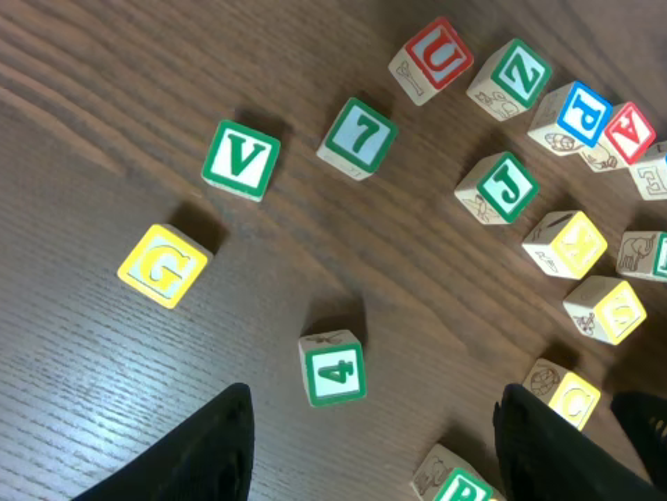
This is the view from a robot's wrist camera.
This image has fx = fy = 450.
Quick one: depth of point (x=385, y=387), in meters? 0.269 meters
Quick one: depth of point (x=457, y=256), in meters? 0.273 meters
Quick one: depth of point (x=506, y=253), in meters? 0.279 meters
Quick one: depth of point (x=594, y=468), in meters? 0.058 meters
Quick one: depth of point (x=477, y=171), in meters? 0.261 meters
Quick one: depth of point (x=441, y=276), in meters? 0.272 meters
